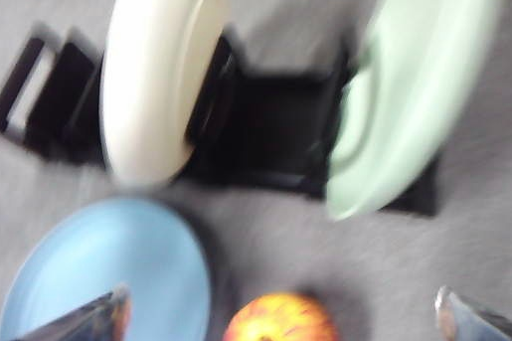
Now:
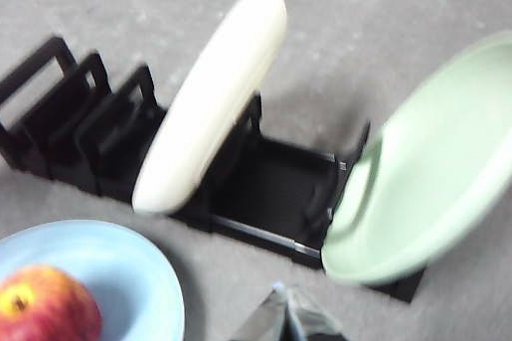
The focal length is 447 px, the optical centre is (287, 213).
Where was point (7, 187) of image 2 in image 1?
[47, 181]
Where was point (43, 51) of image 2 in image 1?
[31, 45]
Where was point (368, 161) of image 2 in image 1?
[367, 67]
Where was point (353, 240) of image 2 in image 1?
[361, 160]
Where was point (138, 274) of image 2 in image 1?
[165, 242]
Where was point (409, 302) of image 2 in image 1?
[433, 216]
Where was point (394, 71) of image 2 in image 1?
out of view
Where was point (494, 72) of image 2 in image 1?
out of view
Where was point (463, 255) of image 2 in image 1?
[494, 149]
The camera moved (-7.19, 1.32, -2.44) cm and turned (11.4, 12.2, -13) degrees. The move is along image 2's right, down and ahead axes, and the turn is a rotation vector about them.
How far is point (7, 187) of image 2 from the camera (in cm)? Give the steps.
Match in image 1: (47, 181)
Lens distortion: small
With the camera's turn undone = (47, 181) rotated by (-11.4, -12.2, 13) degrees = (-85, 199)
Parallax in x = -85 − 7 = -92 px
Pixels from centre = -85 − 287 = -372 px
Depth = (focal length × move right − pixels from centre × move ahead) / parallax = (447 × (-7.19) − (-372) × (-2.44)) / (-92) = (-3213.93 − 907.68) / (-92) = -4121.61 / (-92) = 44.8 cm
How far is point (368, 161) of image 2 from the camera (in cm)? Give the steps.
Match in image 1: (367, 67)
Lens distortion: small
With the camera's turn undone = (367, 67) rotated by (-11.4, -12.2, 13) degrees = (289, 172)
Parallax in x = 289 − 368 = -79 px
Pixels from centre = 289 − 287 = 2 px
Depth = (focal length × move right − pixels from centre × move ahead) / parallax = (447 × (-7.19) − 2 × (-2.44)) / (-79) = (-3213.93 − (-4.88)) / (-79) = -3209.05 / (-79) = 40.6 cm
